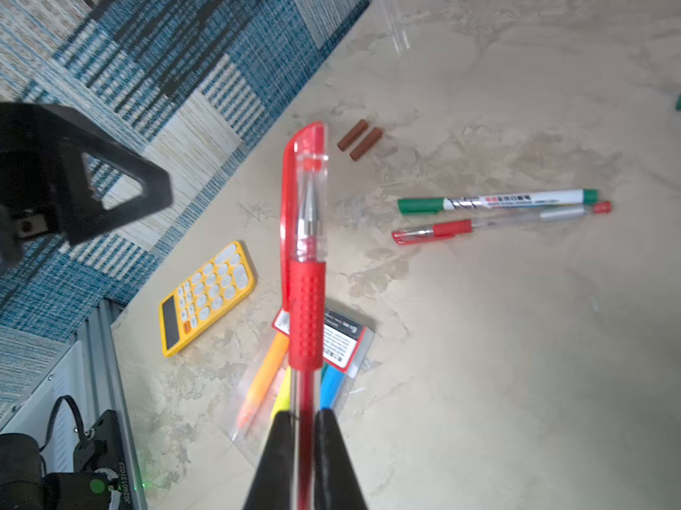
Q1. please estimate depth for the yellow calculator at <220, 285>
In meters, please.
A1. 0.386 meters

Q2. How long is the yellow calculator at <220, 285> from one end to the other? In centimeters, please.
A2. 14.0 centimeters

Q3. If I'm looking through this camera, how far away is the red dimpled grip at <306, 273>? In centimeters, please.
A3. 8.9 centimeters

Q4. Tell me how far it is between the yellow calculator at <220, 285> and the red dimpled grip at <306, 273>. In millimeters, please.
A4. 317 millimeters

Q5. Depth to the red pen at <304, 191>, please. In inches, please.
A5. 3.5 inches

